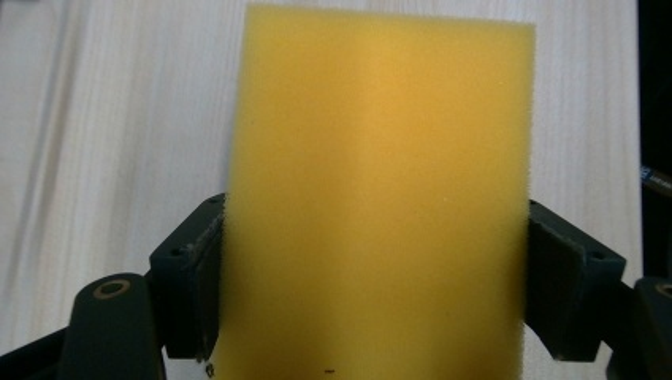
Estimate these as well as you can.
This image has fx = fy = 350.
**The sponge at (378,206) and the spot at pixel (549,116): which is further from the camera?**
The spot at pixel (549,116).

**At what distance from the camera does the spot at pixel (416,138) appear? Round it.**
0.07 m.

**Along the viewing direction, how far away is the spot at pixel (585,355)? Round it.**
0.07 m.

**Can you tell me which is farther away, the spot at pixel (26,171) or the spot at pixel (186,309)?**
The spot at pixel (26,171).

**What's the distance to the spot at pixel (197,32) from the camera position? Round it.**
0.14 m.

